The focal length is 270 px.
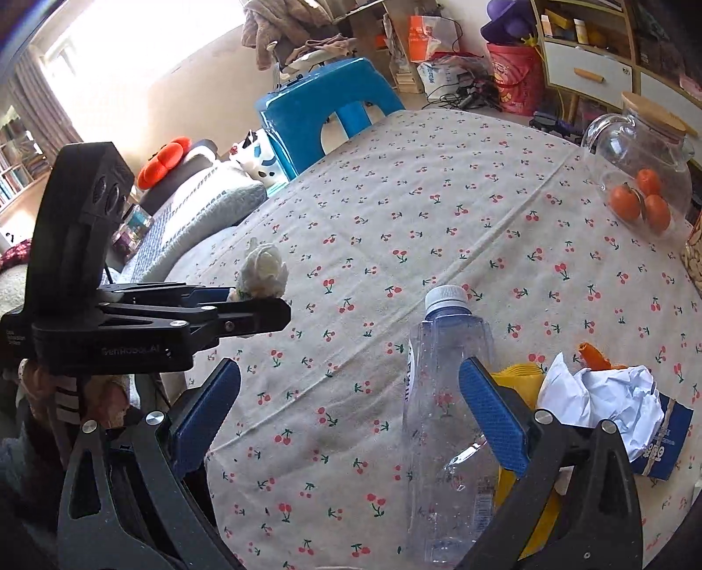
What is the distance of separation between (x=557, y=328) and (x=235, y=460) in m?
0.293

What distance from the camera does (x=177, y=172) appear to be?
108.5cm

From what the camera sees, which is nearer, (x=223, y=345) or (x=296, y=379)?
(x=296, y=379)

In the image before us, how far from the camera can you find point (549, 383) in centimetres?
10.9

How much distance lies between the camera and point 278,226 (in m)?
0.377

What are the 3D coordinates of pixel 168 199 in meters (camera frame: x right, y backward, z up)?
(-0.951, -1.122, 0.455)

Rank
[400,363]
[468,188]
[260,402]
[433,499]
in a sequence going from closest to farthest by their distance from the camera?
[433,499]
[400,363]
[260,402]
[468,188]

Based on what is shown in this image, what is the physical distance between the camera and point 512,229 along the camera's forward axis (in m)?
0.220

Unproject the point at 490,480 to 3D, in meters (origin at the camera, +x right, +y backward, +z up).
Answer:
(0.090, -0.124, -0.126)

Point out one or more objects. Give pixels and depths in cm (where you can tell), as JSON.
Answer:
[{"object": "orange peel", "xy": [595, 355]}, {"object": "empty clear plastic bottle", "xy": [443, 417]}, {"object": "yellow wrapper", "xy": [522, 386], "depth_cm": 12.4}, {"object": "blue box", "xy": [667, 443]}, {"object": "blue stool", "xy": [325, 105], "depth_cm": 47.7}]

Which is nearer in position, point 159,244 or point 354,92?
point 354,92

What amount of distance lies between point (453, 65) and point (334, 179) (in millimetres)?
1341

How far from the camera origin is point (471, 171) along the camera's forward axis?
28.6 centimetres

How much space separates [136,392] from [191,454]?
2.731 feet

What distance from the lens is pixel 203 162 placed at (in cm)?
111.2

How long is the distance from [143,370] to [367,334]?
6.75 inches

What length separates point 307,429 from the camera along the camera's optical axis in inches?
7.55

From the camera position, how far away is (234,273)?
1.164 ft
